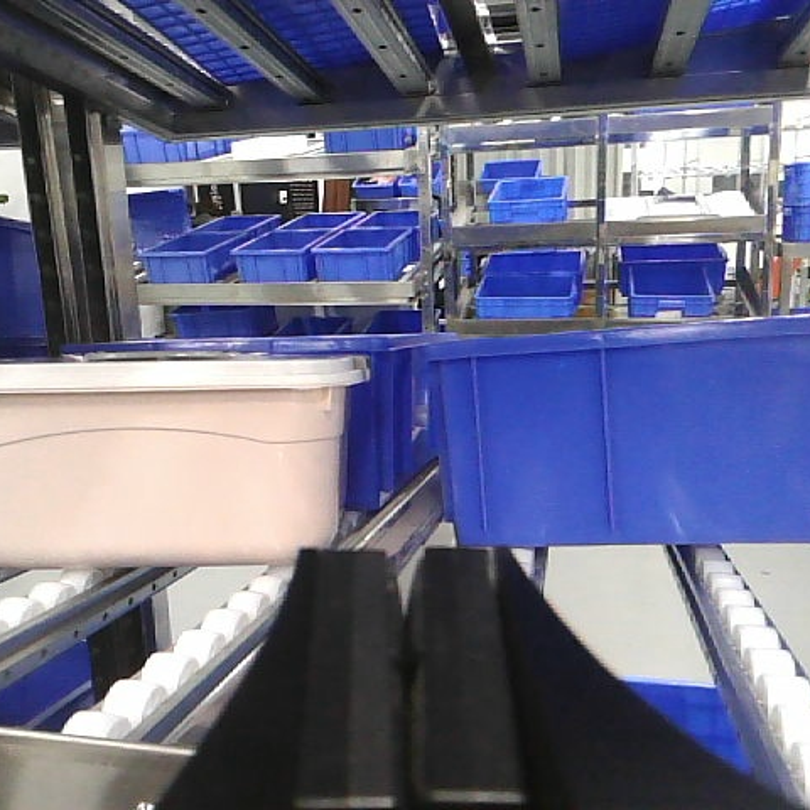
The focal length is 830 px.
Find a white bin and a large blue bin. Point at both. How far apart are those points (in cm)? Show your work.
White bin: at (115, 463), depth ≈ 58.2 cm
Large blue bin: at (584, 437), depth ≈ 63.2 cm
Offset across the image ≈ 33.7 cm
Depth offset = 63.2 − 58.2 = 5.0 cm
Distance = √(offset across the image² + depth offset²) = √(33.7² + 5.0²) = 34.1 cm
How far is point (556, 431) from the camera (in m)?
0.635
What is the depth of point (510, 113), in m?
0.990
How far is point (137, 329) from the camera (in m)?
1.039
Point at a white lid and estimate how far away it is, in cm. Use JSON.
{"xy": [213, 372], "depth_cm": 56.0}
